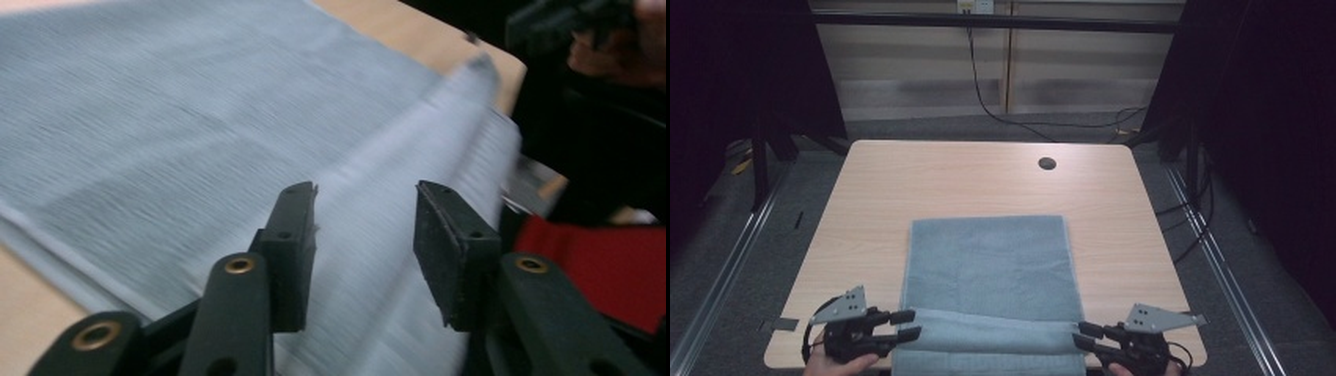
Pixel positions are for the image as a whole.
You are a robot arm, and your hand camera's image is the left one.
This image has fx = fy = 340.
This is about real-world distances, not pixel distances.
1. Quick check: how far is pixel x=167, y=168 from pixel x=102, y=293?
It's about 7.9 cm.
2. Could you estimate how far pixel x=102, y=293 is from the camera?
Looks like 14.4 cm.
3. I want the one farther from the camera, the towel at pixel x=195, y=118 or pixel x=176, y=335.
Farther: the towel at pixel x=195, y=118
